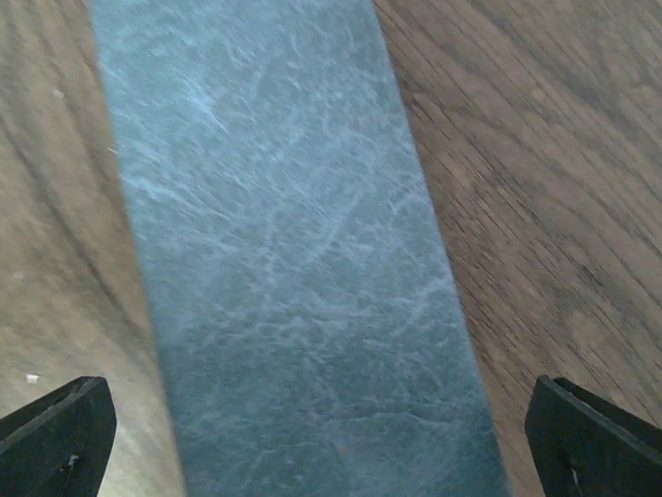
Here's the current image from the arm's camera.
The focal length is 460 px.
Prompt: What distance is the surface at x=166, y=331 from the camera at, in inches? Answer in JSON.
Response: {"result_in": 3.7}

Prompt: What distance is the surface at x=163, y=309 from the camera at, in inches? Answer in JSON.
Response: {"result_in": 3.7}

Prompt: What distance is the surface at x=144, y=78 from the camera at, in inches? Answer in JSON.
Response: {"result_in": 3.9}

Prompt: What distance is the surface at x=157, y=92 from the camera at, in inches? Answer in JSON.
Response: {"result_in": 3.9}

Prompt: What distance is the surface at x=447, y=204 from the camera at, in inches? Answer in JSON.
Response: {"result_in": 5.3}

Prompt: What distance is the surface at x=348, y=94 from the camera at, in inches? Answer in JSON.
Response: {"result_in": 4.0}

